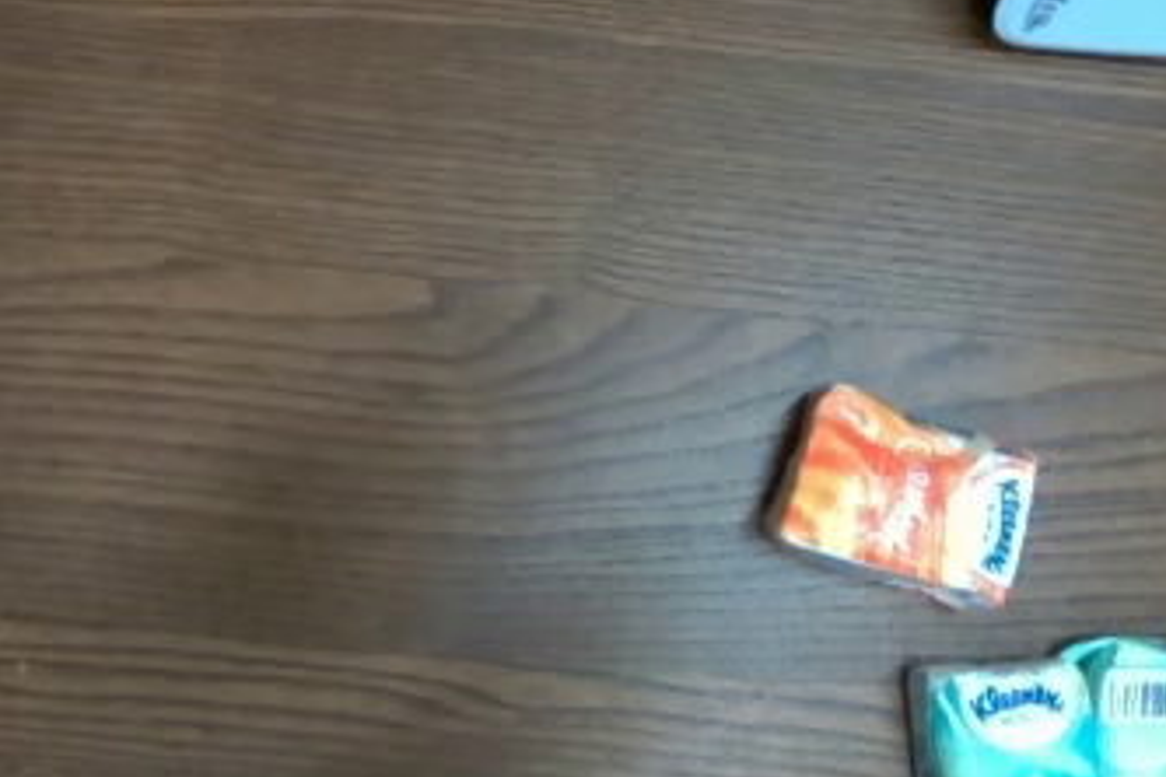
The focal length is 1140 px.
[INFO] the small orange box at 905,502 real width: 5.0 cm
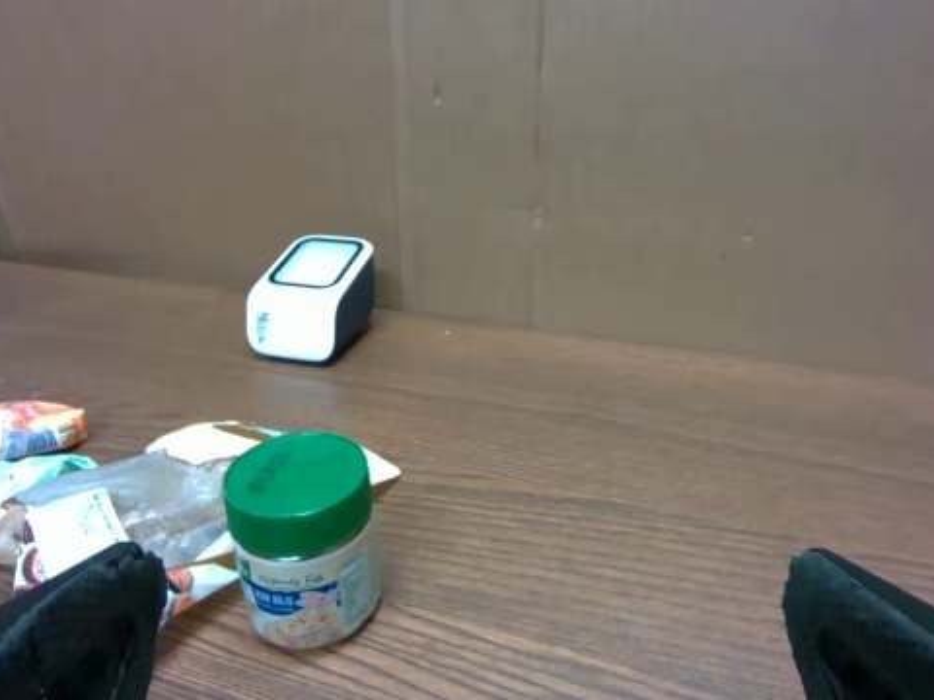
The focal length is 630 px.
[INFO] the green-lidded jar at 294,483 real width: 6.0 cm
